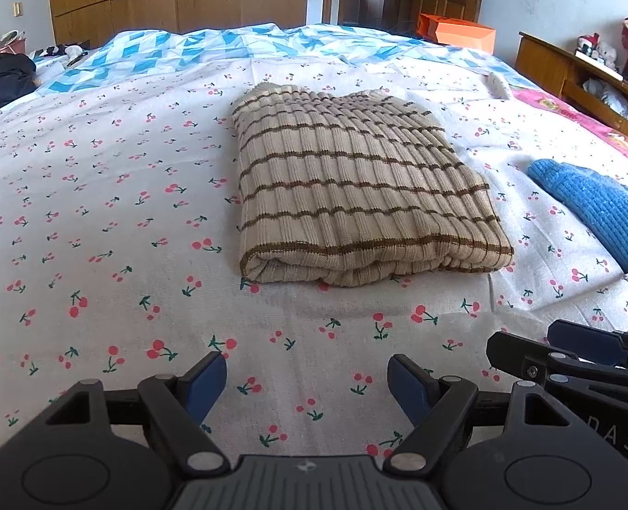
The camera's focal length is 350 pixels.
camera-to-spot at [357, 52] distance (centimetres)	68.8
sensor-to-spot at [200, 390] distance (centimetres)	10.7
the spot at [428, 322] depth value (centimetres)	19.8
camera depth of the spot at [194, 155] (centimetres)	30.8
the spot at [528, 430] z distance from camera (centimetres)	5.9
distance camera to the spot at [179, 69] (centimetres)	56.1
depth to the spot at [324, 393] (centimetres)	16.2
